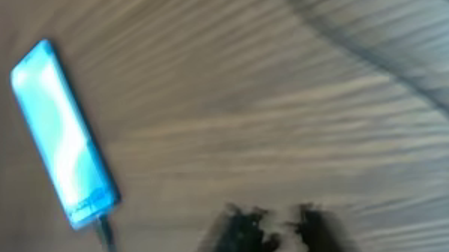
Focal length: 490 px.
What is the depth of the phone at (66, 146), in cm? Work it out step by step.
Actual size ≈ 15.7 cm
Endpoints: (26, 55), (97, 216)
Apparent size = √((97 − 26)² + (216 − 55)²) = 176 px
Depth = focal length × actual size ÷ apparent size = 490 × 15.7 ÷ 176 = 43.7 cm
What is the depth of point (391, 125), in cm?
27.7
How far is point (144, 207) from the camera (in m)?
0.396
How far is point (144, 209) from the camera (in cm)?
39.6
